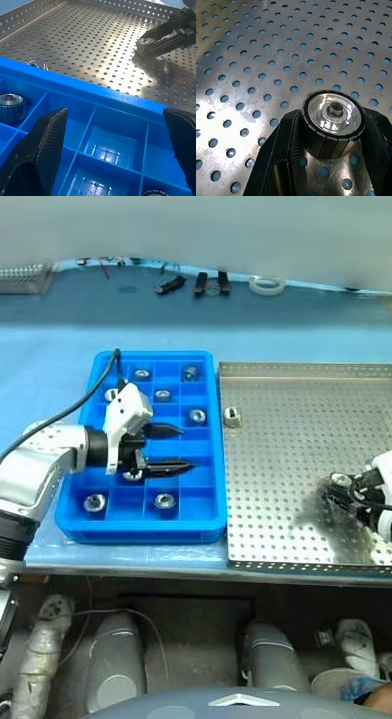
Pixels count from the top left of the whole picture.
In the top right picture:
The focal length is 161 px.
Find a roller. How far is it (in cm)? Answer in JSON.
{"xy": [332, 122], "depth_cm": 8.5}
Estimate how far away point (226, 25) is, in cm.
17.2
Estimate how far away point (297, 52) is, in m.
0.151
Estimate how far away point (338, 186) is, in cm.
9.6
